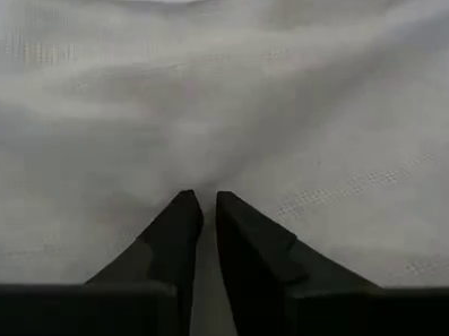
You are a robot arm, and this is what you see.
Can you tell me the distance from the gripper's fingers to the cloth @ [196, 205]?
About 0.6 in

